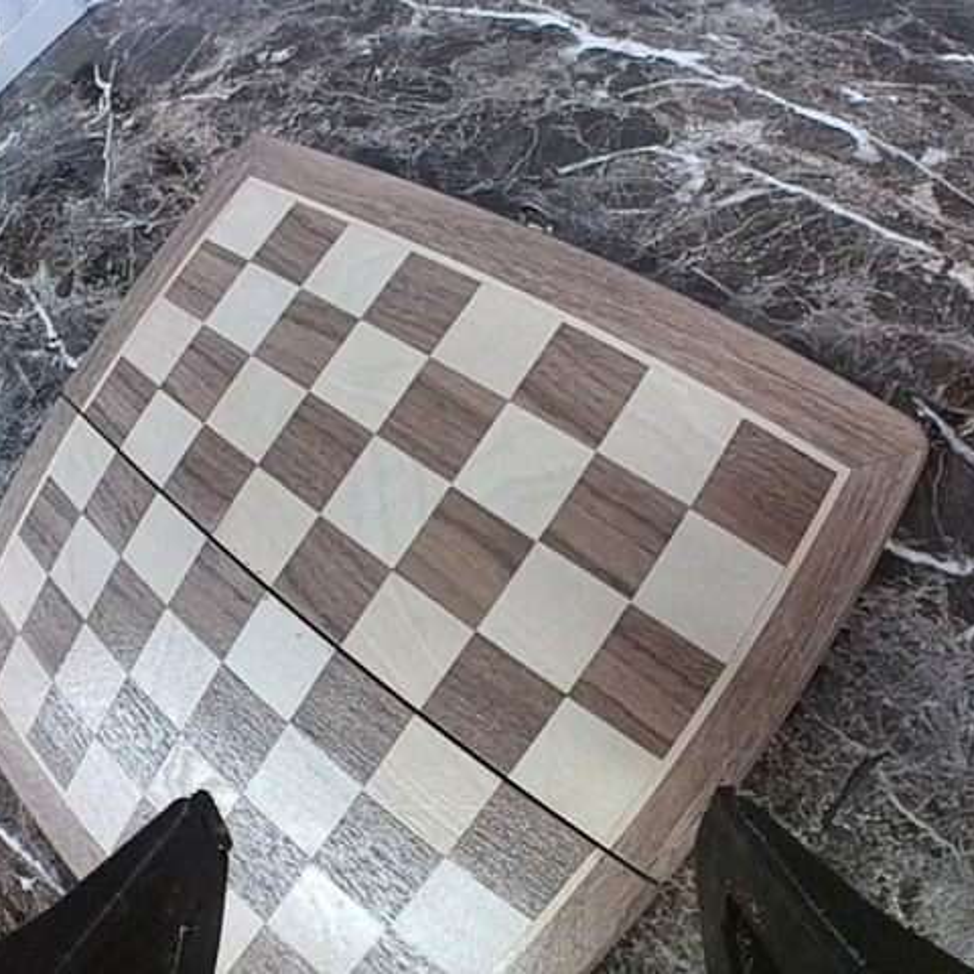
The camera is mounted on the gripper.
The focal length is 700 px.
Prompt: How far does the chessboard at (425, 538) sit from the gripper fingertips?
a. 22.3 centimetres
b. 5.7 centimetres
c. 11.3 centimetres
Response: c. 11.3 centimetres

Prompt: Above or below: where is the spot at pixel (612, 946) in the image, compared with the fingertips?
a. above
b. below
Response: b. below

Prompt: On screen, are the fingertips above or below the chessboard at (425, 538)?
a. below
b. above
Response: a. below

